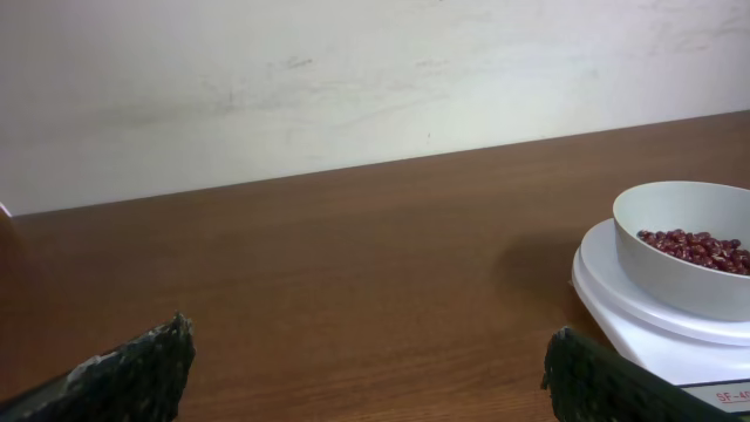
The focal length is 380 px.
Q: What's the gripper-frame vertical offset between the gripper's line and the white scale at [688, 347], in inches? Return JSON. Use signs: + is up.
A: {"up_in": -4.6}
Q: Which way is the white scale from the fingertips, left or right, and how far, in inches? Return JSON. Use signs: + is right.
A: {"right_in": 8.2}
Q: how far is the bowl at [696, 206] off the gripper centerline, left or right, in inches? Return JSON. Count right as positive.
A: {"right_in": 10.2}
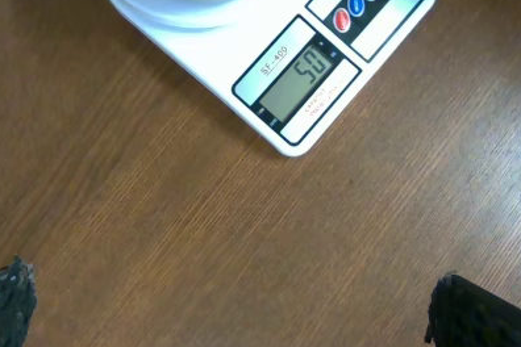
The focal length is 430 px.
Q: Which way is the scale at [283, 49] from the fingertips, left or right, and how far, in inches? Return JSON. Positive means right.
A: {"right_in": 1.1}
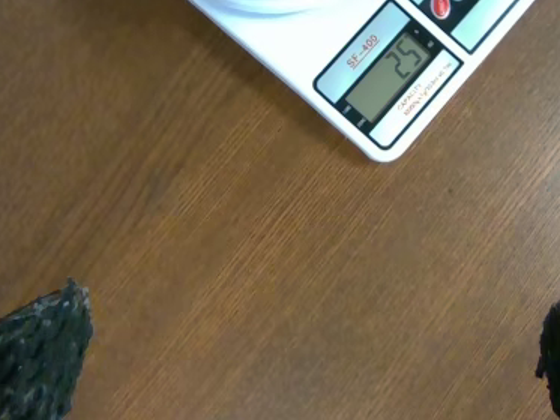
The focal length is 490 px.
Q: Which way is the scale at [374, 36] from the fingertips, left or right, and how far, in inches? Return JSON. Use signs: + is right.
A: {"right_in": 1.1}
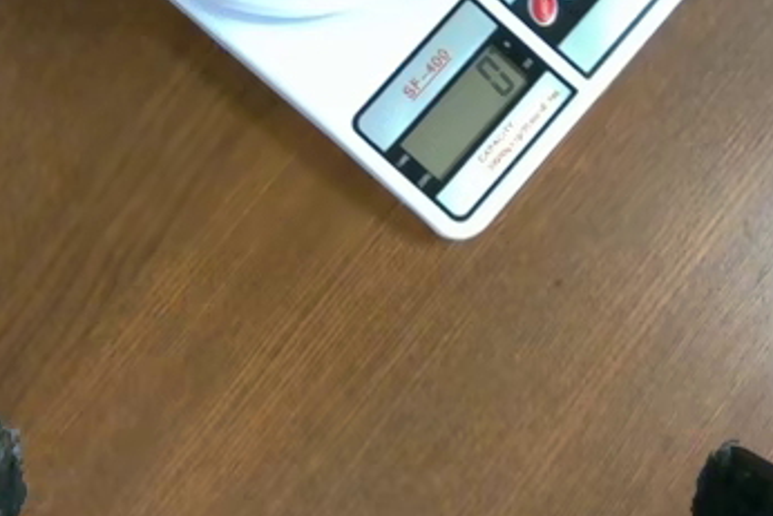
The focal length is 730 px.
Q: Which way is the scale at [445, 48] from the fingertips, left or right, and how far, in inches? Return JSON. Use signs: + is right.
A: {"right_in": 1.1}
